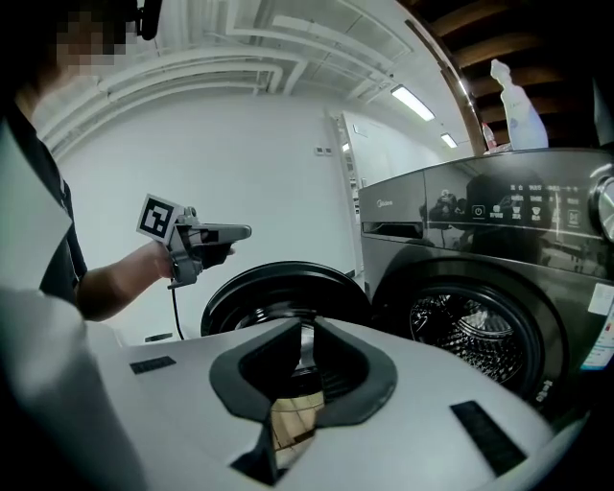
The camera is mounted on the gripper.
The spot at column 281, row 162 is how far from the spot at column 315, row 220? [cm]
64.8 centimeters.
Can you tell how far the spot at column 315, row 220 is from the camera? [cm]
144.5 centimeters.
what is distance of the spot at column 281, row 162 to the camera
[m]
1.242 meters.
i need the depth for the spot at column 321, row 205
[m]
1.456 meters.
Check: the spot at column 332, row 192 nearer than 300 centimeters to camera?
Yes.
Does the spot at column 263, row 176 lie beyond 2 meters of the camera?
No.
